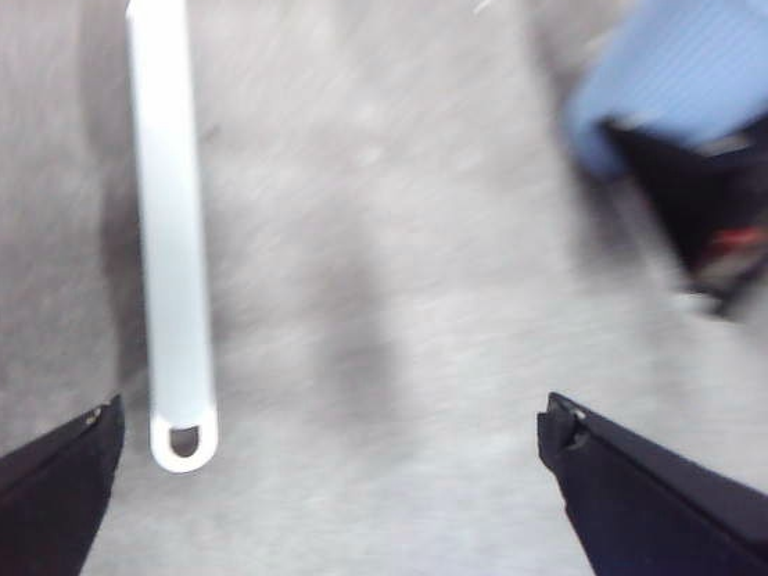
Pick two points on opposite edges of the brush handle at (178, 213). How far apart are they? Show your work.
Real size ≈ 2.1 cm
Opposite edges: (140, 215), (202, 212)
Apparent size = √((202 - 140)² + (215 - 212)²) = 62 px
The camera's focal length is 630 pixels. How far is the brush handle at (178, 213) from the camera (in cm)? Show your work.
Depth = focal length × real size / apparent size = 630 × 2.1 / 62 = 21.3 cm
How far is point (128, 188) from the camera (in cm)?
22.5
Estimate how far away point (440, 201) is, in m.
0.274
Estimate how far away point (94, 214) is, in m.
0.218
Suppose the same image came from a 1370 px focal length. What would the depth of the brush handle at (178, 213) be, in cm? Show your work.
Depth = focal length × real size / apparent size = 1370 × 2.1 / 62 = 46.4 cm
